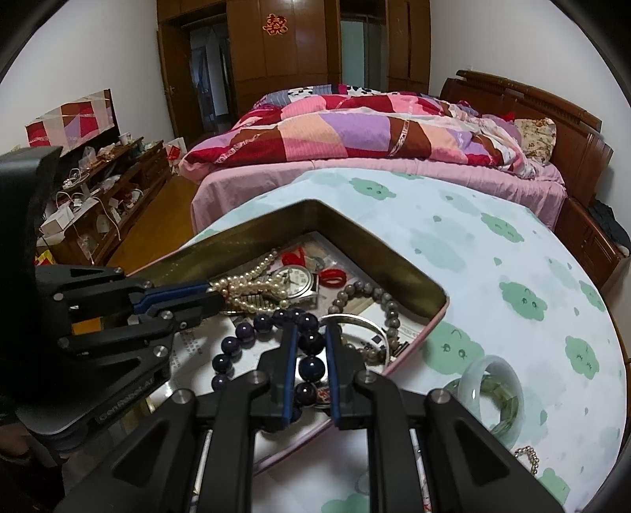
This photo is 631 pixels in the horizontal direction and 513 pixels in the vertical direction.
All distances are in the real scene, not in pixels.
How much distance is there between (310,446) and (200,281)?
12.8 cm

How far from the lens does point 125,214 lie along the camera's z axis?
1.341m

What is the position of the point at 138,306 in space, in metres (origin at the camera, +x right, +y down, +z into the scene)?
(-0.099, 0.022, 0.115)

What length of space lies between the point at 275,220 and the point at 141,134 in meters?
2.758

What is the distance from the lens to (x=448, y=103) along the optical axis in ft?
3.666

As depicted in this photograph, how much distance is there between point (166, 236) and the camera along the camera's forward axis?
1328mm

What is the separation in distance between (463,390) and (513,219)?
296 millimetres

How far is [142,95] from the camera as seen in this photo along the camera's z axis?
64.35 inches

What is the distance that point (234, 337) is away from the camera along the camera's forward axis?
15.5cm

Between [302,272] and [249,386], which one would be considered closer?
[249,386]

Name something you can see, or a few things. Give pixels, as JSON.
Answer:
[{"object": "grey stone bead bracelet", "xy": [379, 304]}, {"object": "small chain", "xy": [531, 457]}, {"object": "clear bangle", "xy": [367, 324]}, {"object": "pale green jade bangle", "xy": [497, 399]}, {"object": "dark purple bead bracelet", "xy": [312, 367]}]

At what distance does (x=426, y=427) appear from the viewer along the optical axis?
57mm

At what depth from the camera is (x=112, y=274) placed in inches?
4.67

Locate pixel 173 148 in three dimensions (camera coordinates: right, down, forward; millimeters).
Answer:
(-1571, -1409, 2245)

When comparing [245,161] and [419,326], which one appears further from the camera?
[245,161]

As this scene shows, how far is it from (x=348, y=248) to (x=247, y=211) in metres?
0.137

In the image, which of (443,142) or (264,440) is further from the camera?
(443,142)

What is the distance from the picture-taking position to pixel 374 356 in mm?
148
